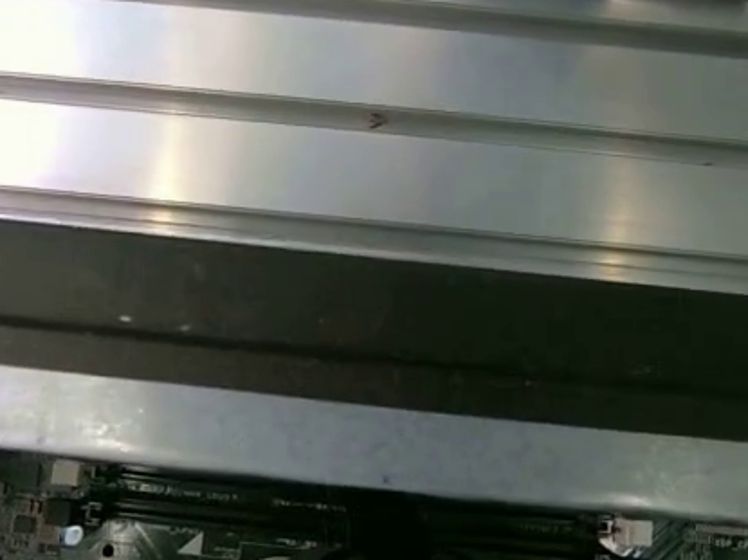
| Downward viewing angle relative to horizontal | 81° |
